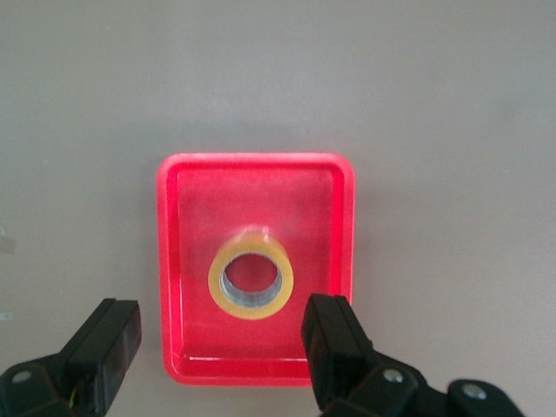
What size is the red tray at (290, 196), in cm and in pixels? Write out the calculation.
Real span ≈ 33.0 cm
Edge pixels: (255, 154), (255, 384)
Span in pixels = 384 - 154 = 230 px
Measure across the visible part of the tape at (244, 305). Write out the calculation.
Real span ≈ 11.2 cm
Edge pixels: (208, 276), (293, 276)
Span in pixels = 293 - 208 = 85 px
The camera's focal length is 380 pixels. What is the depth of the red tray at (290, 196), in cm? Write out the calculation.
Depth = focal length * real span / span in pixels = 380 * 33.0 / 230 = 54.5 cm
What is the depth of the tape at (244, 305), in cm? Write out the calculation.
Depth = focal length * real span / span in pixels = 380 * 11.2 / 85 = 50.1 cm
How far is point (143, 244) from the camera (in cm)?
54.7
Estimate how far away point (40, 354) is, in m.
0.573
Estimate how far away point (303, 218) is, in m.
0.534
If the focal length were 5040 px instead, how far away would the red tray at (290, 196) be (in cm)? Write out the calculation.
Depth = focal length * real span / span in pixels = 5040 * 33.0 / 230 = 723.1 cm
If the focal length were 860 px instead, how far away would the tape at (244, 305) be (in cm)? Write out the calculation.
Depth = focal length * real span / span in pixels = 860 * 11.2 / 85 = 113.3 cm
